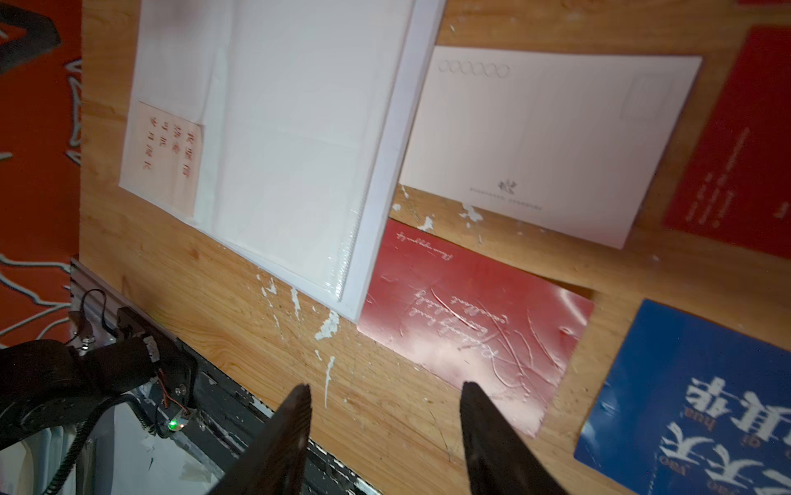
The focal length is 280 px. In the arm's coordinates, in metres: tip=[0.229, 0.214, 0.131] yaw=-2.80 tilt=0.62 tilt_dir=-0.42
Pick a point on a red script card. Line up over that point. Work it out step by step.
Red script card: at (475, 321)
Where the gripper would land: (463, 310)
Gap right in the picture ≈ 0.009 m
Gap up in the picture ≈ -0.005 m
Picture right, in the arm's axes = (cos(yaw), sin(yaw)) = (cos(-2.80), sin(-2.80)) = (-0.942, -0.335)
Picture up, in the arm's axes = (-sin(yaw), cos(yaw)) = (0.335, -0.942)
Move = gap right · picture right + gap up · picture up = 0.009 · (-0.942, -0.335) + (-0.005) · (0.335, -0.942) = (-0.010, 0.002) m
New position = tip + move = (0.229, 0.214) + (-0.010, 0.002) = (0.219, 0.216) m
Distance to move = √((-0.010)² + 0.002²) = 0.010 m
Lined up before moving (within 0.02 m)? 0.010 < 0.02, so yes
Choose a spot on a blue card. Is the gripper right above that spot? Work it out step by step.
Blue card: at (693, 398)
Where the gripper would land: (463, 310)
Gap right in the picture ≈ 0.121 m
Gap up in the picture ≈ -0.027 m
Picture right, in the arm's axes = (cos(yaw), sin(yaw)) = (cos(-2.80), sin(-2.80)) = (-0.942, -0.335)
Picture up, in the arm's axes = (-sin(yaw), cos(yaw)) = (0.335, -0.942)
Move = gap right · picture right + gap up · picture up = 0.121 · (-0.942, -0.335) + (-0.027) · (0.335, -0.942) = (-0.123, -0.015) m
New position = tip + move = (0.229, 0.214) + (-0.123, -0.015) = (0.106, 0.199) m
Distance to move = √((-0.123)² + (-0.015)²) = 0.124 m
Lined up (within 0.02 m)? 0.124 ≥ 0.02, so no
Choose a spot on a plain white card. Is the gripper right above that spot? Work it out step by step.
Plain white card: at (548, 141)
Where the gripper would land: (463, 310)
Gap right in the picture ≈ 0.049 m
Gap up in the picture ≈ 0.106 m
Picture right, in the arm's axes = (cos(yaw), sin(yaw)) = (cos(-2.80), sin(-2.80)) = (-0.942, -0.335)
Picture up, in the arm's axes = (-sin(yaw), cos(yaw)) = (0.335, -0.942)
Move = gap right · picture right + gap up · picture up = 0.049 · (-0.942, -0.335) + 0.106 · (0.335, -0.942) = (-0.011, -0.116) m
New position = tip + move = (0.229, 0.214) + (-0.011, -0.116) = (0.218, 0.098) m
Distance to move = √((-0.011)² + (-0.116)²) = 0.117 m
Lined up (within 0.02 m)? 0.117 ≥ 0.02, so no
